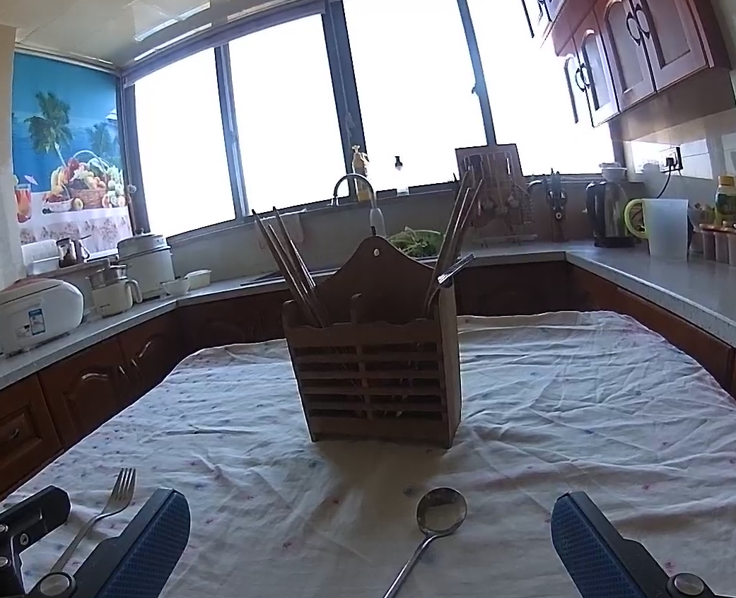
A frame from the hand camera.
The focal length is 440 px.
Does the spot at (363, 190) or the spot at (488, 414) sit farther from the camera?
The spot at (363, 190).

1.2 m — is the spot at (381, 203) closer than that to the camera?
No.

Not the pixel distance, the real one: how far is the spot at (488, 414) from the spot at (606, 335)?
Around 0.286 m.

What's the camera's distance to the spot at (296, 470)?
Around 0.354 m.

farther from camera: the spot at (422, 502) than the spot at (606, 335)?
No.

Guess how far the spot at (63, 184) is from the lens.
Around 1.755 m.

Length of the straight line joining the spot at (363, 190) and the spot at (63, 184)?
Around 1.513 m.

